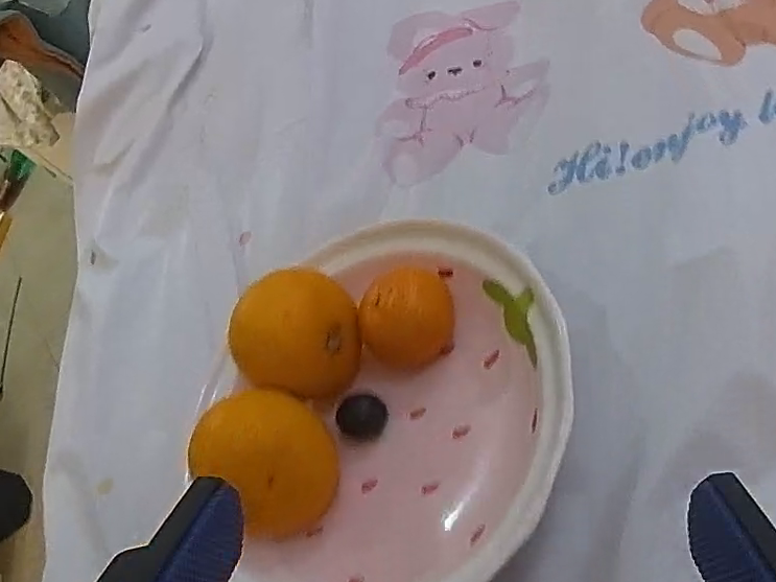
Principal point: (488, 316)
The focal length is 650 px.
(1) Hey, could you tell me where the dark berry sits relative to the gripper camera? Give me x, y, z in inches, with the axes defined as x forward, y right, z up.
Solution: (11.0, -1.8, -1.9)
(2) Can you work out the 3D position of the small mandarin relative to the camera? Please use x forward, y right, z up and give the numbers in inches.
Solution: (10.7, -1.0, -0.1)
